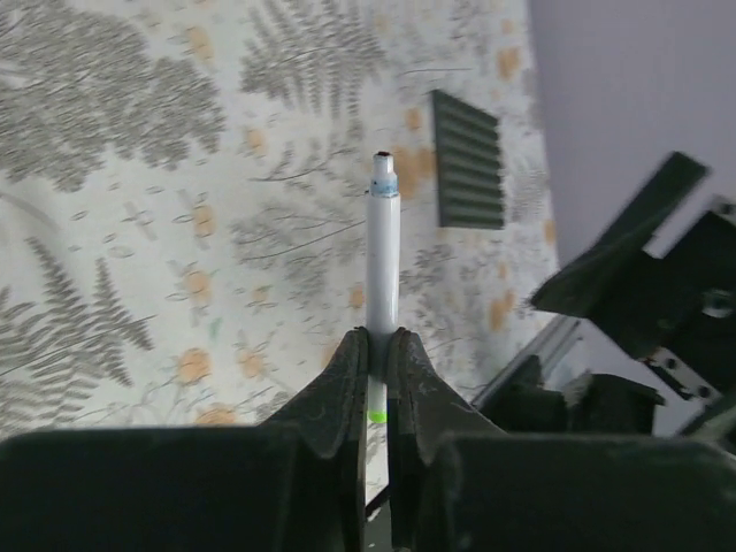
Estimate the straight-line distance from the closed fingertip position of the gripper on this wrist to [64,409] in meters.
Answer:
0.15

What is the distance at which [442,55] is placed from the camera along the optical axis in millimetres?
478

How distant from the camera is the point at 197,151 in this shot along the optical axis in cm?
27.0

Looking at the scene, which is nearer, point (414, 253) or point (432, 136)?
point (414, 253)

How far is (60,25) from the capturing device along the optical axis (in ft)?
0.72

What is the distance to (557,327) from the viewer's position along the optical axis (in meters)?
0.69

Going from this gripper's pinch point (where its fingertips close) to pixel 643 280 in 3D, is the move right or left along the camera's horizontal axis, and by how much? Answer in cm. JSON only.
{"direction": "right", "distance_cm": 14.4}

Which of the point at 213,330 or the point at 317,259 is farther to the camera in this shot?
the point at 317,259

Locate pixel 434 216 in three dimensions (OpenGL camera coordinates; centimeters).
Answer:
(6.2, 5.4, -45.5)

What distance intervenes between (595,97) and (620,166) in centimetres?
10.4

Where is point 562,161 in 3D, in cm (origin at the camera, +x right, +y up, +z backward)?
(29.5, 17.2, -73.1)

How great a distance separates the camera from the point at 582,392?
0.49m

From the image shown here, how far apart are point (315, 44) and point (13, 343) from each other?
0.840 feet

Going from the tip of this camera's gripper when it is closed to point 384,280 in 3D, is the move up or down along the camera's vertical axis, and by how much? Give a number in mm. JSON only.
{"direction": "up", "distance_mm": 19}

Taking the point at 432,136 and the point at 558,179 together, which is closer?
the point at 432,136

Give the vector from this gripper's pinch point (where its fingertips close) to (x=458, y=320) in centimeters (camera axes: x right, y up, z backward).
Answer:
(8.4, -2.3, -33.5)

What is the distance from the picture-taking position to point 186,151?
26.5 centimetres

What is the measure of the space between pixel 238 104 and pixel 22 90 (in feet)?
0.36

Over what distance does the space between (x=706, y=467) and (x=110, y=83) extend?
26.9cm

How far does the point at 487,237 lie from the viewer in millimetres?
540

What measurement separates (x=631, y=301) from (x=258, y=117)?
0.24 metres

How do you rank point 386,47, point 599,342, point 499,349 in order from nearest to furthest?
1. point 386,47
2. point 499,349
3. point 599,342

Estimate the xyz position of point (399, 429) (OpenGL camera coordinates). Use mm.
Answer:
(5, -24, -77)

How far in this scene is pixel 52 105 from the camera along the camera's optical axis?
0.22 metres

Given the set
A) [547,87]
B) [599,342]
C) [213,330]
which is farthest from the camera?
[599,342]

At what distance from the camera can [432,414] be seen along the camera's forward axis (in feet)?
0.27

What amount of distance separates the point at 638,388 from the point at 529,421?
0.11 m
